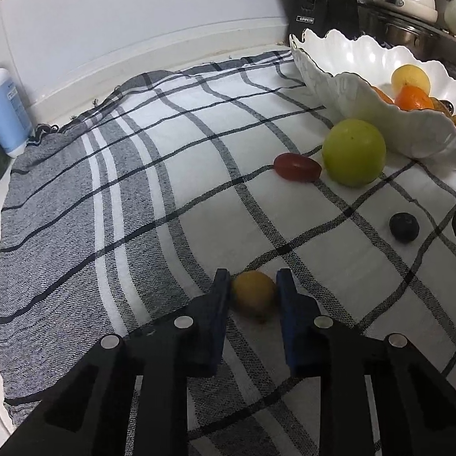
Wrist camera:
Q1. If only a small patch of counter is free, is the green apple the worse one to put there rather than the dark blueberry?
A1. yes

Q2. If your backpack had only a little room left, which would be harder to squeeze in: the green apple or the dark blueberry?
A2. the green apple

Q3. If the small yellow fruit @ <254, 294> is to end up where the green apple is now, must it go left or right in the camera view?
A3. right

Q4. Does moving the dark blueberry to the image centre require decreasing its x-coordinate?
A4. yes

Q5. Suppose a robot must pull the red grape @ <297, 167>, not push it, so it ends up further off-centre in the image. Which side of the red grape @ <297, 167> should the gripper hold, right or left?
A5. right

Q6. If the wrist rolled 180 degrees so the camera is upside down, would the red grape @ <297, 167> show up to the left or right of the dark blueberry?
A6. right

